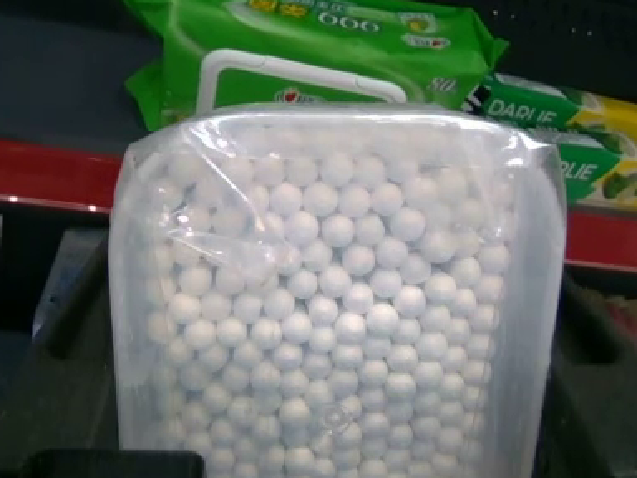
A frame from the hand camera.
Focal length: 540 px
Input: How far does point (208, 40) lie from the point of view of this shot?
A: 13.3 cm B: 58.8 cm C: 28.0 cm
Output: C
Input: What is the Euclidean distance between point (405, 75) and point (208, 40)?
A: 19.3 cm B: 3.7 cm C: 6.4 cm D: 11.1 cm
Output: D
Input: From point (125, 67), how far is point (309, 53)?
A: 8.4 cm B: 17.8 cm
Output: B
